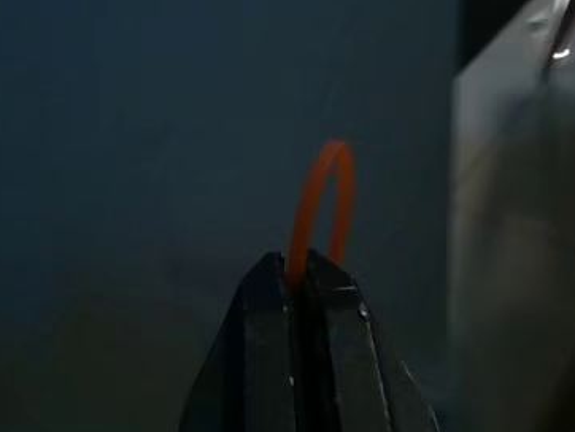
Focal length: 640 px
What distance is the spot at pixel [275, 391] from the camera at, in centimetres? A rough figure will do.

7 cm.

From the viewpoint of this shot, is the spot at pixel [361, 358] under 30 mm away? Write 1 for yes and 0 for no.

0

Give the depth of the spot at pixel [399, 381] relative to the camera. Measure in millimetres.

80 mm.

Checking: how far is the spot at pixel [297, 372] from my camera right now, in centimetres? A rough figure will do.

8 cm.

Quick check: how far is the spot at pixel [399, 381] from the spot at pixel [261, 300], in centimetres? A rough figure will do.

2 cm.

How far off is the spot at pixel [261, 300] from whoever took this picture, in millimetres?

88 mm.

